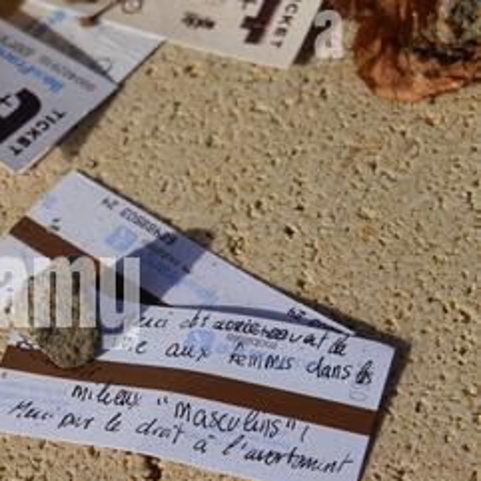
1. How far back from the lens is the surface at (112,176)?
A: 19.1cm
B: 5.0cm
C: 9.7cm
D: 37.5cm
D
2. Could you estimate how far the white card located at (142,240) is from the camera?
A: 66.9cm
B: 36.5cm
B
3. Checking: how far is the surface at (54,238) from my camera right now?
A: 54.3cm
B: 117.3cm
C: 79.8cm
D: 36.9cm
D
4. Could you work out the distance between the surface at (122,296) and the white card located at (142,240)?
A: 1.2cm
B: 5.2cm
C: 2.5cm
A
